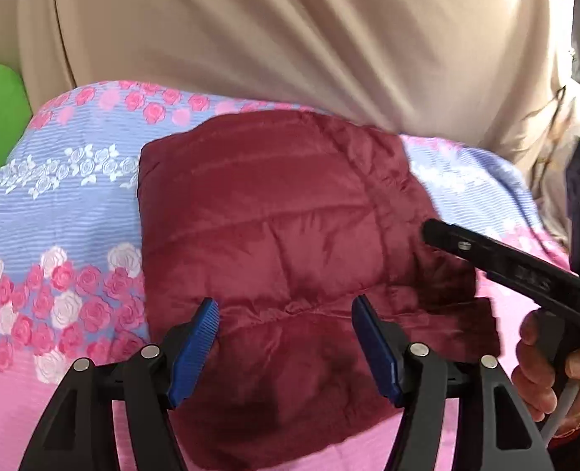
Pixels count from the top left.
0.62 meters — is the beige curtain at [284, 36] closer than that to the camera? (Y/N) Y.
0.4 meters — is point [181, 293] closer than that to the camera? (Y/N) Y.
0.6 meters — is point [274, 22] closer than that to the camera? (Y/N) Y.
